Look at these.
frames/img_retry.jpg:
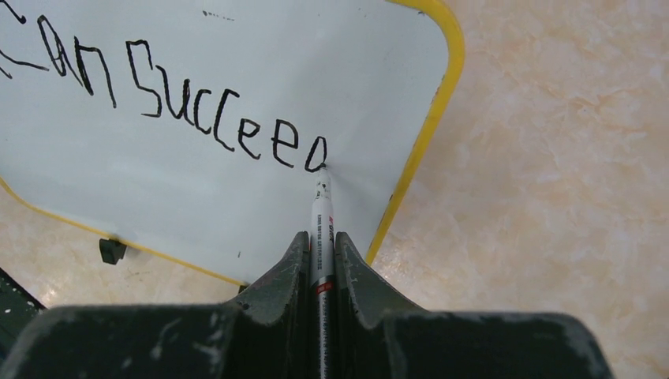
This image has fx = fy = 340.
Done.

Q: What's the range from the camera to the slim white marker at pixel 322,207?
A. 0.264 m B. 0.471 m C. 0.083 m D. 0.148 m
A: D
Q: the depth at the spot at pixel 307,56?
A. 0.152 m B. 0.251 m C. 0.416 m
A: A
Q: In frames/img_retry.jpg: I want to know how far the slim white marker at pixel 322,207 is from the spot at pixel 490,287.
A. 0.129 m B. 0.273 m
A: B
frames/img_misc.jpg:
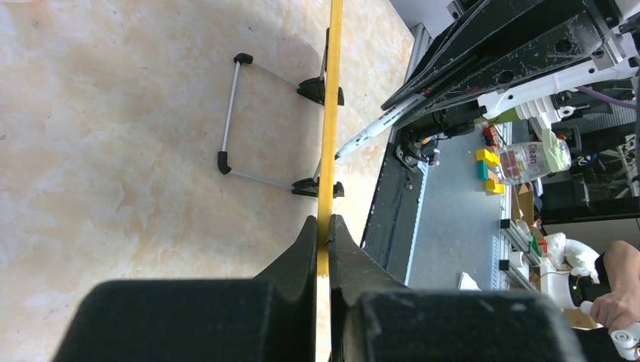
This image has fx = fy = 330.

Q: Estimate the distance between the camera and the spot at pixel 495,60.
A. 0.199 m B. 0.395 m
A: A
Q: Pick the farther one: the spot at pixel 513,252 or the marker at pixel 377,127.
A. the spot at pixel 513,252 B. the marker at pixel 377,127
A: A
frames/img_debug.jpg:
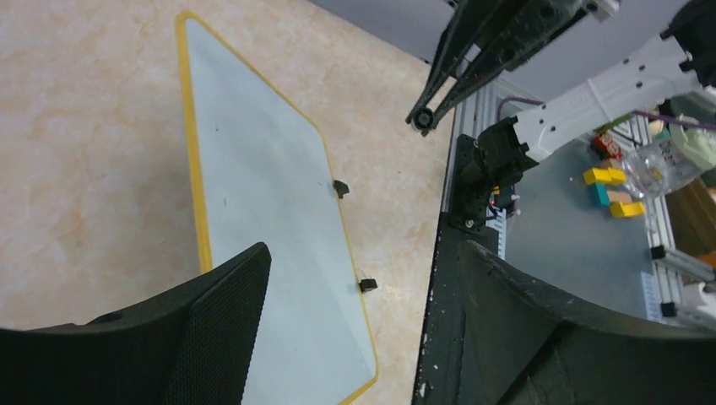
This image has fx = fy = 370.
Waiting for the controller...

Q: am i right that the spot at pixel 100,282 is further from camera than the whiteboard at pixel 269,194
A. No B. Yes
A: B
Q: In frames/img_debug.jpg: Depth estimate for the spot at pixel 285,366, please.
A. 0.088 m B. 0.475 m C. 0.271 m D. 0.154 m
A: C
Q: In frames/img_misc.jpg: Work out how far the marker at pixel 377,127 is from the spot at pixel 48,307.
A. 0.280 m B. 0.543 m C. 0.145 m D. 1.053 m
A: A
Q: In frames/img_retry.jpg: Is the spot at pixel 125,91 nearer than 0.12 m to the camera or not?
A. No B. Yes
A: A
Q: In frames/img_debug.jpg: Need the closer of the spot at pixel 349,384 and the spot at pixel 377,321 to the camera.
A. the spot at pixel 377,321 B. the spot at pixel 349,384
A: B
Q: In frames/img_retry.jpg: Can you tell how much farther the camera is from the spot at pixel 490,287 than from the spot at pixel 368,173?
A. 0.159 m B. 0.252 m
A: A
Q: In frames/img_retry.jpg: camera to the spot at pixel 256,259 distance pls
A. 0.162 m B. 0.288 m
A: B
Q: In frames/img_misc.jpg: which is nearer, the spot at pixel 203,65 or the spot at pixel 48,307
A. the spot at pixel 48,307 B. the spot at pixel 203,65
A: A
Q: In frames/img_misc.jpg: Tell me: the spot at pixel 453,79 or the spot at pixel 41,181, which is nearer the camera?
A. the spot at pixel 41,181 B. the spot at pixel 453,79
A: B
